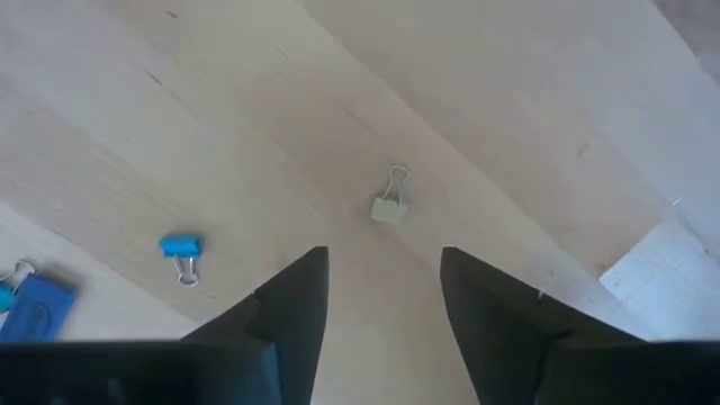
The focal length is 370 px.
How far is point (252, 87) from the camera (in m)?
0.15
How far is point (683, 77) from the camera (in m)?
0.15
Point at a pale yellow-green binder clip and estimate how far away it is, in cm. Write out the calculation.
Pixel: (388, 206)
Endpoints: (382, 222), (408, 169)
Apparent size = √((408 - 382)² + (222 - 169)²) = 59 px
Physical size ≈ 2.5 cm
Distance from the camera = focal length × physical size / apparent size = 370 × 2.5 / 59 = 15.7 cm
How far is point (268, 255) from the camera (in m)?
0.17
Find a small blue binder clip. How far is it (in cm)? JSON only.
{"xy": [181, 246], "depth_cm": 15.8}
